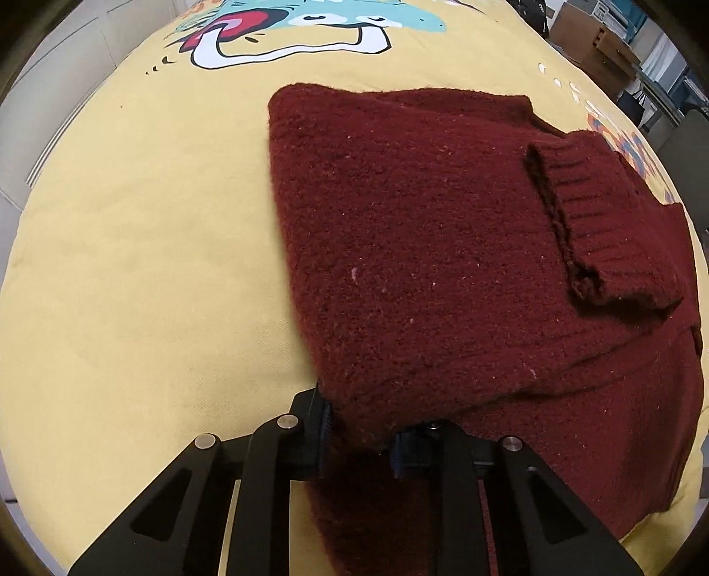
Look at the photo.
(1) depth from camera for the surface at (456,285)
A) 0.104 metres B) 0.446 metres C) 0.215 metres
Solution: A)
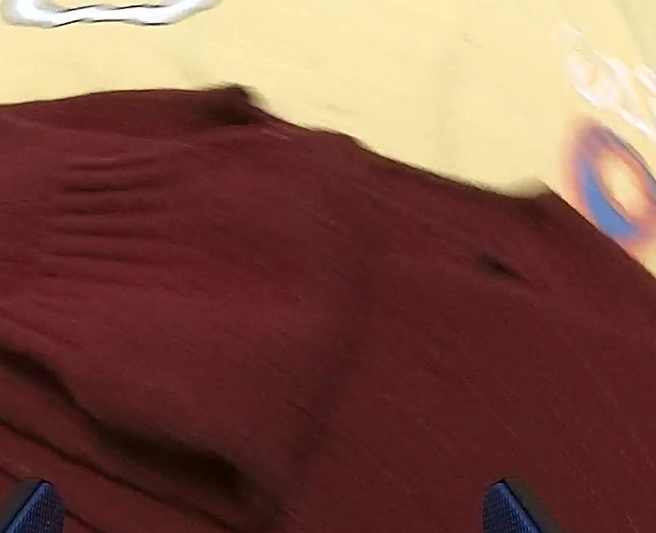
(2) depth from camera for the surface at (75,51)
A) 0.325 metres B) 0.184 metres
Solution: A)
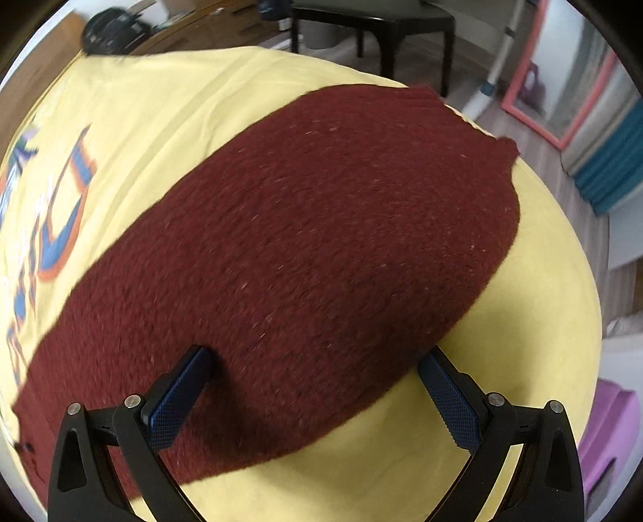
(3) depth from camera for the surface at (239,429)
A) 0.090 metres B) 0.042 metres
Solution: A)
